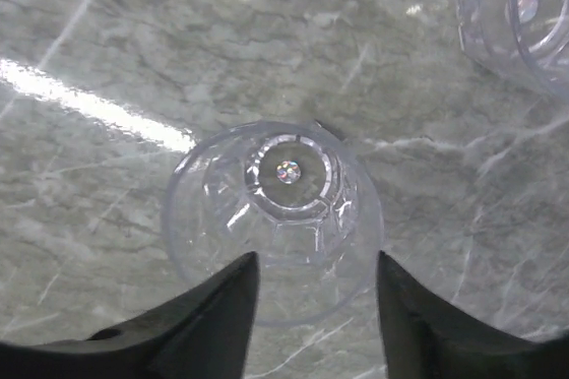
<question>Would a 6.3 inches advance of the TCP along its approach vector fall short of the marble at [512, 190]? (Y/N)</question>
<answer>N</answer>
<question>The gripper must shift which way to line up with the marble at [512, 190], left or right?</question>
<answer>right</answer>
